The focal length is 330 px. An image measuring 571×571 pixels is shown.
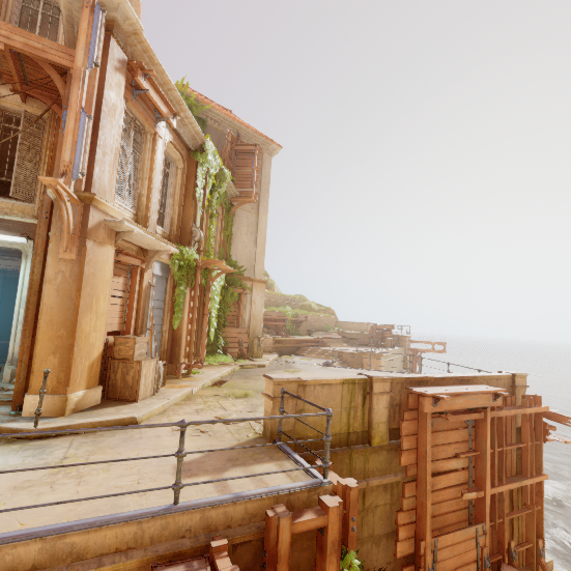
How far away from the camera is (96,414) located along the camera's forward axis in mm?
6921

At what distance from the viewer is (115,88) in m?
8.03

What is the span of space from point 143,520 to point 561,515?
24.2 meters

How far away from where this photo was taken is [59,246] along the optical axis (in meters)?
6.94

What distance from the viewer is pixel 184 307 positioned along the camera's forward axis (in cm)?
1261

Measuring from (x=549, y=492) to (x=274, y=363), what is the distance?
19404mm

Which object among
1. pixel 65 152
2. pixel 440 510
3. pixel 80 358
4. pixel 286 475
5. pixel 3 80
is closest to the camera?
pixel 286 475

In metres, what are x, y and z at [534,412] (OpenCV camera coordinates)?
(7.26, 3.72, 9.41)

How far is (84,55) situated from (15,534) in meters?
7.98

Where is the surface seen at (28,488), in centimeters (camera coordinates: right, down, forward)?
(-321, 255, 422)

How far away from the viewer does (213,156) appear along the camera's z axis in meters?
13.9

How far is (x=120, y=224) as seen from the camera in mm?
7714

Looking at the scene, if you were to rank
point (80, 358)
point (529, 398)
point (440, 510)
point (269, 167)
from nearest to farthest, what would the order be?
point (80, 358) → point (440, 510) → point (529, 398) → point (269, 167)

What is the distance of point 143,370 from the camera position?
8.19 metres

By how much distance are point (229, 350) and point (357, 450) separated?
11822 millimetres

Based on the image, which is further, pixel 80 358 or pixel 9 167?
pixel 9 167

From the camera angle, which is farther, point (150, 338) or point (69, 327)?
point (150, 338)

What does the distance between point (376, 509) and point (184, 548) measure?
4979mm

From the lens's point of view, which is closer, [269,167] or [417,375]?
[417,375]

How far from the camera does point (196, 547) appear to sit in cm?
375

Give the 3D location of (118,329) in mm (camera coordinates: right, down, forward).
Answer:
(-4551, 1197, 9202)

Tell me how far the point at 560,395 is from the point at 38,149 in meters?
77.9

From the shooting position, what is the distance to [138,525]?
3.66 metres
